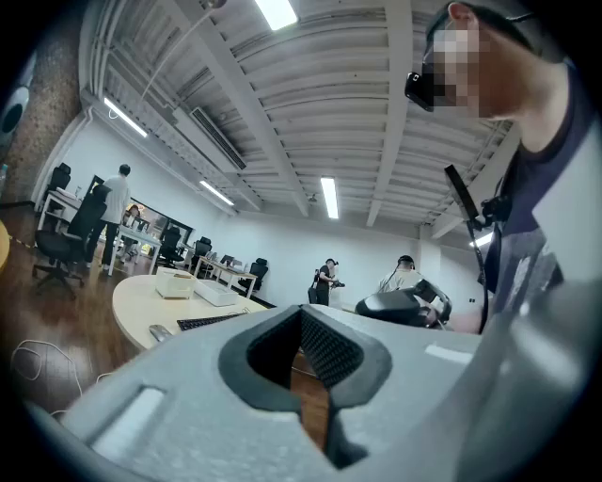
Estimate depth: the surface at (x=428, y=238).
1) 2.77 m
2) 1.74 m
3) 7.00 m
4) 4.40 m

1

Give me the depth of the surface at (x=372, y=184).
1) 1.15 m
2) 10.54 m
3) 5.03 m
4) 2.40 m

4

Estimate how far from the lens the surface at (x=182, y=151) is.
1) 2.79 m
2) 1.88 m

1

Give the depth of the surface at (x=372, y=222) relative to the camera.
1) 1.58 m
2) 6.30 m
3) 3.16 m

3

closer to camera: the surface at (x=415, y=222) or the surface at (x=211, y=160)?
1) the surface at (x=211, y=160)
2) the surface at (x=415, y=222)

1

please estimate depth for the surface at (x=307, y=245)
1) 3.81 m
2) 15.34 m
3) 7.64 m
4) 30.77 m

1

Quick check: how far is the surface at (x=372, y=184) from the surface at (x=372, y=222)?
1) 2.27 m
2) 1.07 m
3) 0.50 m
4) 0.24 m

2

